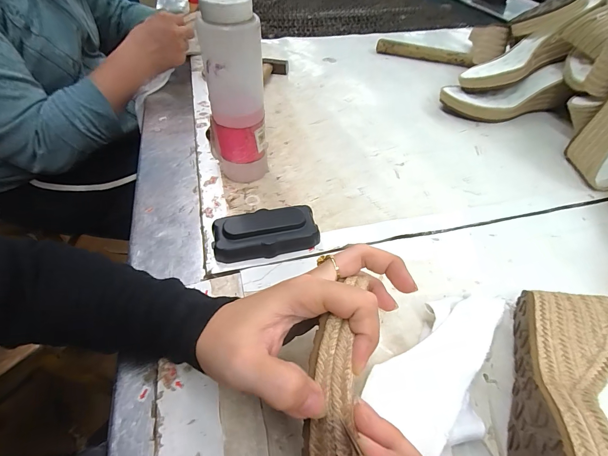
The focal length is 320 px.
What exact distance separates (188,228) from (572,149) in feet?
1.70

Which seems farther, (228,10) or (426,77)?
(426,77)

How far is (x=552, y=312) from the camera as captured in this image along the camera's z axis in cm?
25.0

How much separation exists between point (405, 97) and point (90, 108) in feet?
1.74

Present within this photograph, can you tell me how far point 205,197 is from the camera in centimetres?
38.1

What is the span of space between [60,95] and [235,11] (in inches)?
15.62

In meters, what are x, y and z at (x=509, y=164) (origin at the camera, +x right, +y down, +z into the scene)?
(0.285, -0.088, 0.443)

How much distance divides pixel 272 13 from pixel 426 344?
112.1 cm

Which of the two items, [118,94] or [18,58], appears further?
[118,94]

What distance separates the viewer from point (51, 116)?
18.92 inches

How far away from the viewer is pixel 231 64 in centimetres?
28.6

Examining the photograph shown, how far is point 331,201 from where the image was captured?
0.38 meters

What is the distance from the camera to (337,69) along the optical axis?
652 mm

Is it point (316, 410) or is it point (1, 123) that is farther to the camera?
point (1, 123)

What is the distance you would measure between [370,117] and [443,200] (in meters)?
0.20

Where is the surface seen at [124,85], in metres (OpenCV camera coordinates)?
(-0.316, -0.251, 0.563)

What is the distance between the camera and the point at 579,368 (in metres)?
0.21

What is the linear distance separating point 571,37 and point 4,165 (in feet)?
3.00

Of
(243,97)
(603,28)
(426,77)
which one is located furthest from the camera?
(426,77)

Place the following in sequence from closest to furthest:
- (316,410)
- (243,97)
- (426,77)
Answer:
1. (316,410)
2. (243,97)
3. (426,77)

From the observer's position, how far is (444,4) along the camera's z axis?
3.814 feet

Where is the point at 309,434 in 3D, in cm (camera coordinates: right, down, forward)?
(0.3, 11.0, 17.0)

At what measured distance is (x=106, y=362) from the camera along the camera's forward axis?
64.0cm
